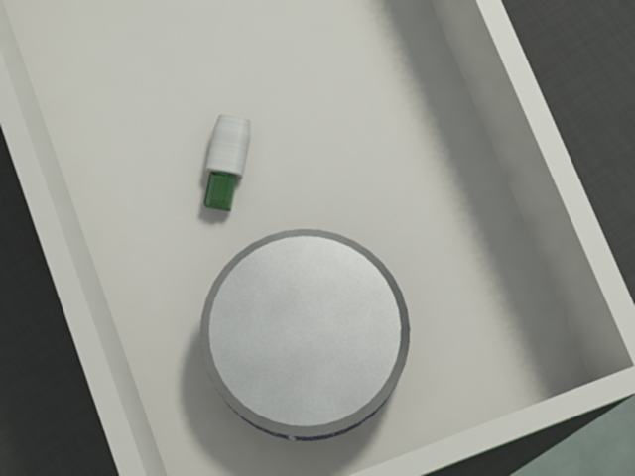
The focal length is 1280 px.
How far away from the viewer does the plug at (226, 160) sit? The depth of the plug at (226, 160) is 55.2 centimeters.
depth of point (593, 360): Point (593, 360) has a depth from the camera of 52.9 centimeters.
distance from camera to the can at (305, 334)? Measured from the camera, the can at (305, 334) is 51.4 centimeters away.
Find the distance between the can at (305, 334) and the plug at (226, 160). The segment joining the can at (305, 334) and the plug at (226, 160) has a length of 8.9 centimeters.
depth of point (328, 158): Judging by eye, point (328, 158) is 56.7 centimeters from the camera.
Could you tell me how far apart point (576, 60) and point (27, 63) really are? As the crow flies, point (576, 60) to point (27, 63) is 24.8 centimeters.
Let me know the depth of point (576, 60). In camera coordinates, point (576, 60) has a depth of 57.9 centimeters.
